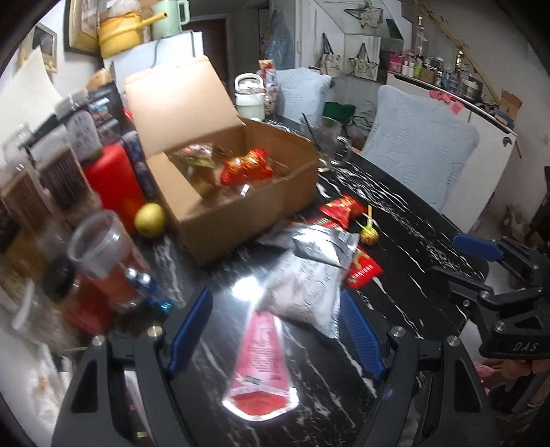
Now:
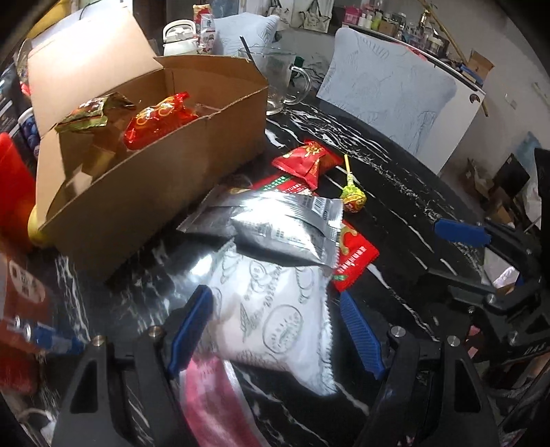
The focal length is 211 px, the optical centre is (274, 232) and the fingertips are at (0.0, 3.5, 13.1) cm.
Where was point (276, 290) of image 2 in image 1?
[314, 272]
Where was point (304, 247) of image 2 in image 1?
[332, 257]
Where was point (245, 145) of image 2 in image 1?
[304, 197]
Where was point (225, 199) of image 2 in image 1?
[288, 228]
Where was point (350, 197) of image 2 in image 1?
[367, 234]
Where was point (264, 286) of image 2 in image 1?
[308, 270]
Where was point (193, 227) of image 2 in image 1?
[268, 241]
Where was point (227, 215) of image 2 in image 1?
[289, 236]
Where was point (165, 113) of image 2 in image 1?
[252, 166]
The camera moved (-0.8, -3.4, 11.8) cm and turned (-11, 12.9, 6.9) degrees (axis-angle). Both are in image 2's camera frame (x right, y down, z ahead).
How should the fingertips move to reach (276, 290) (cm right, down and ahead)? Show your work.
In image 1: (314, 272)
Lens distortion: small
Corrected for the turn = (314, 272) rotated by (11, -12.9, -6.9) degrees = (268, 229)
Parallax in y = 229 - 290 = -61 px
Pixels from centre = 229 - 232 = -3 px
Depth = (focal length * move down - pixels from centre * move ahead) / parallax = (211 * (-3.4) - (-3) * 11.8) / (-61) = (-717.4 - (-35.4)) / (-61) = -682 / (-61) = 11.2 cm
Right of the camera = (x - centre x) * depth / focal length = (276 - 274) * 11.2 / 211 = 0.1 cm
Down from the camera = (y - centre y) * depth / focal length = (290 - 232) * 11.2 / 211 = 3.1 cm
From the fingertips = (right, down, depth) - fingertips = (0.1, 3.1, 11.2) - (0.0, 3.5, 13.1) = (0.1, -0.4, -1.9) cm
Between the fingers? yes
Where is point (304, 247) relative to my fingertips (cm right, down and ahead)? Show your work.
In image 1: (332, 257)
Lens distortion: small
Corrected for the turn = (332, 257) rotated by (11, -12.9, -6.9) degrees = (283, 212)
Parallax in y = 212 - 247 = -35 px
Pixels from centre = 212 - 232 = -20 px
Depth = (focal length * move down - pixels from centre * move ahead) / parallax = (211 * (-3.4) - (-20) * 11.8) / (-35) = (-717.4 - (-236)) / (-35) = -481.4 / (-35) = 13.8 cm
Right of the camera = (x - centre x) * depth / focal length = (304 - 274) * 13.8 / 211 = 2.0 cm
Down from the camera = (y - centre y) * depth / focal length = (247 - 232) * 13.8 / 211 = 1.0 cm
From the fingertips = (right, down, depth) - fingertips = (2.0, 1.0, 13.8) - (0.0, 3.5, 13.1) = (2.0, -2.5, 0.7) cm
Between the fingers? no
